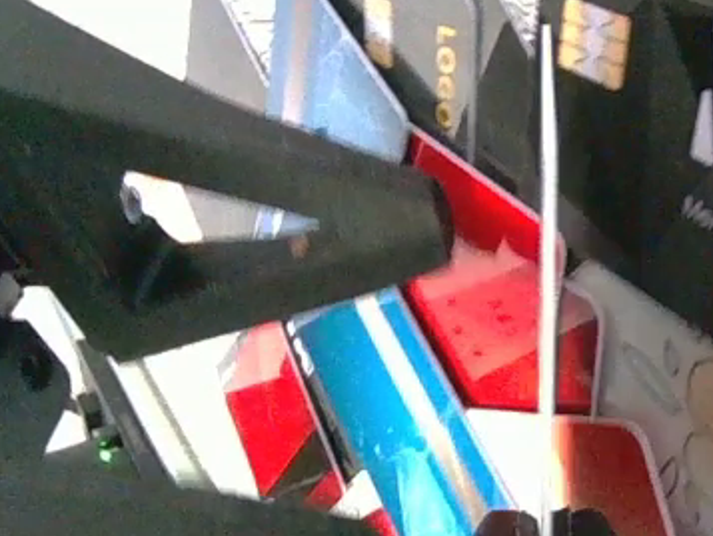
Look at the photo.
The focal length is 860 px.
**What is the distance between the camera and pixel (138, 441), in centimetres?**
Approximately 45.3 cm

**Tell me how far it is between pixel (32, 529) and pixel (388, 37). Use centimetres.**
Approximately 8.8 cm

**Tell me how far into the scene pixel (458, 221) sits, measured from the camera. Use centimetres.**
Approximately 13.0 cm

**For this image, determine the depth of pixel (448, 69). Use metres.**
Approximately 0.125 m

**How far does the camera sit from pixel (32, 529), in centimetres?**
Approximately 8.4 cm

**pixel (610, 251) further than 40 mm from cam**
Yes

